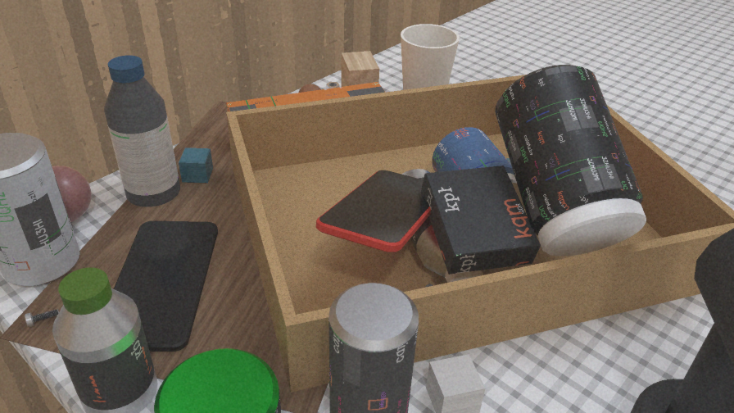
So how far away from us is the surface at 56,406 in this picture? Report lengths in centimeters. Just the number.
124.0
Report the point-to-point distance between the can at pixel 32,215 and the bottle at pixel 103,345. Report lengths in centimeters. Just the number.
16.8
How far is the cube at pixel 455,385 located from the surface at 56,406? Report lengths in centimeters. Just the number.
105.8
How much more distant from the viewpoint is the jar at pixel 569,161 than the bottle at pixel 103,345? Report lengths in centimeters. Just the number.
7.4
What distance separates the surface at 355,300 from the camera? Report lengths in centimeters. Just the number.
38.2
